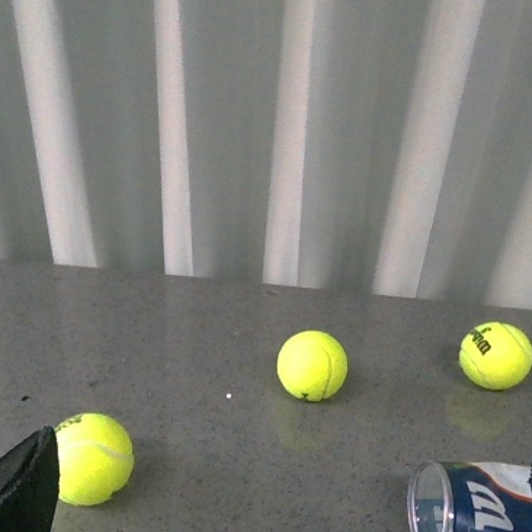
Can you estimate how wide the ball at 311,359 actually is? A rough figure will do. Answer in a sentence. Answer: The real width of the ball at 311,359 is roughly 6 cm.
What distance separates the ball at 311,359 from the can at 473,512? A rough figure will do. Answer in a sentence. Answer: Taking depth into account, the ball at 311,359 and the can at 473,512 are 20 cm apart.
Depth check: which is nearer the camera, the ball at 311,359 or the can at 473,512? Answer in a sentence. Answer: Measured from the camera, the closer of the ball at 311,359 and the can at 473,512 is the can.
